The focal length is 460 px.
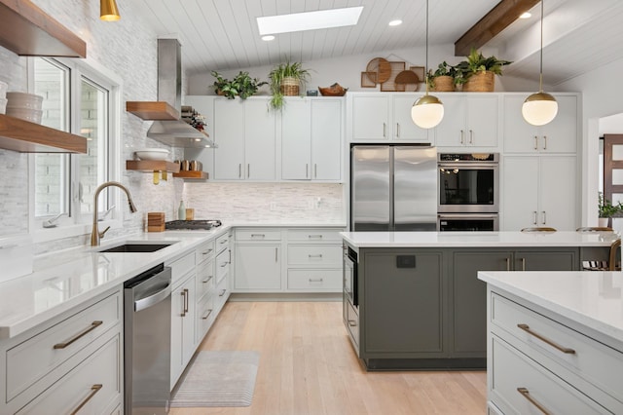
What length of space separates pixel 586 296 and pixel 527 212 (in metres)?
4.38

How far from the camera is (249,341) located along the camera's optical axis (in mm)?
3893

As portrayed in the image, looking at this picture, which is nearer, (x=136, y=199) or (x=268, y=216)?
(x=136, y=199)

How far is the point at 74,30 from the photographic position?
2.74m

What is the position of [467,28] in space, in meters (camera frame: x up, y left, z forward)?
(2.09, -1.82, 5.34)

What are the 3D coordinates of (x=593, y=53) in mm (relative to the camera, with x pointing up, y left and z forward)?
(1583, -2891, 4695)

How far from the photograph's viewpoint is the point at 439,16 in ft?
15.9

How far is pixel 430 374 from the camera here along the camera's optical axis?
317cm

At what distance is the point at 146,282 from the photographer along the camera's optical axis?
206 centimetres

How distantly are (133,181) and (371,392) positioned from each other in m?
2.51

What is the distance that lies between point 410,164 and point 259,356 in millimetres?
2755

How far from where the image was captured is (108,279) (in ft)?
5.55

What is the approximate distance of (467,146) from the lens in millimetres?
5344

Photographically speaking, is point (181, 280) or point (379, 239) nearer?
point (181, 280)

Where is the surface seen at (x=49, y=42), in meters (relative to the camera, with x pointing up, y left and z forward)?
(0.70, 1.11, 1.93)

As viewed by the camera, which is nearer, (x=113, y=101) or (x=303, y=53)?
(x=113, y=101)

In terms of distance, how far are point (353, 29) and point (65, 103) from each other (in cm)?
316

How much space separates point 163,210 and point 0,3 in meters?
3.31

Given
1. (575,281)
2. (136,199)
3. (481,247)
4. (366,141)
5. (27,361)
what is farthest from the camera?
(366,141)

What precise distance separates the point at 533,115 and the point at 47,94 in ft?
10.9

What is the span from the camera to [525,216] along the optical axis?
17.7 ft

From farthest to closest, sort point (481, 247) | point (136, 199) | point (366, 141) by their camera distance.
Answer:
1. point (366, 141)
2. point (136, 199)
3. point (481, 247)

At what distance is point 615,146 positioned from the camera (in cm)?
873
